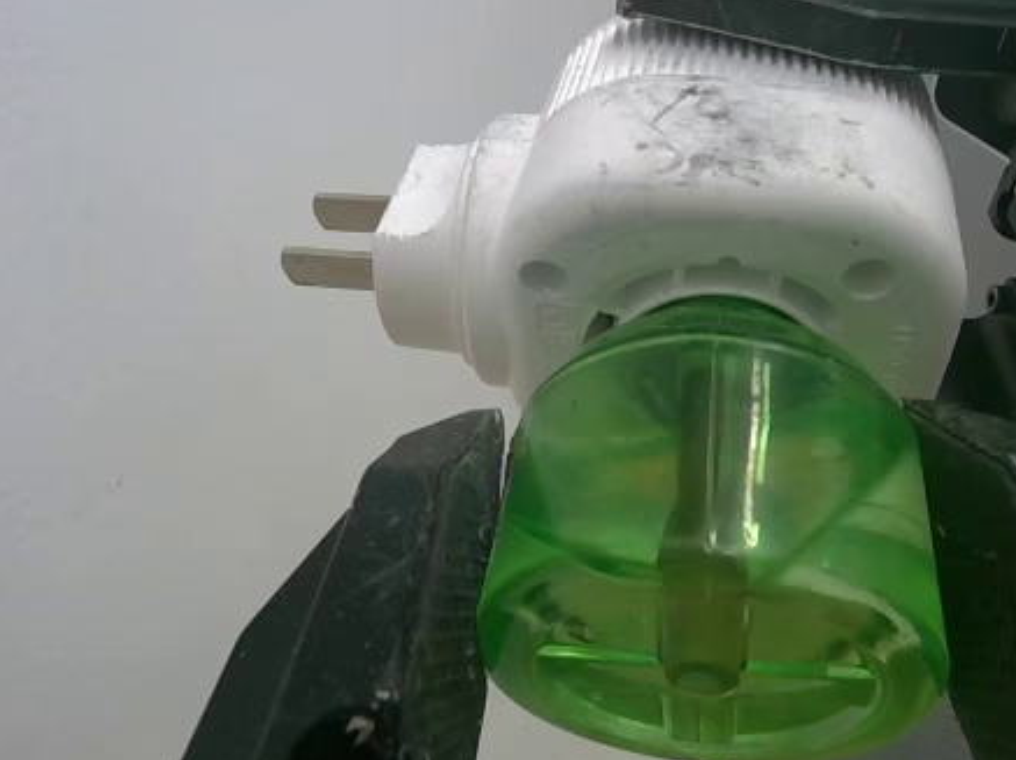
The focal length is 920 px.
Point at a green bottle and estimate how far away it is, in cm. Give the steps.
Location: (710, 589)
Endpoints: (498, 531), (928, 531)
Size in the image = 928 - 498 = 430 px
Physical size ≈ 3.6 cm
Distance from the camera = focal length * physical size / size in the image = 920 * 3.6 / 430 = 7.7 cm
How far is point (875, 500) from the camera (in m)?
0.075
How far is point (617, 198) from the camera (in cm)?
8.6
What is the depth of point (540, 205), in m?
0.089
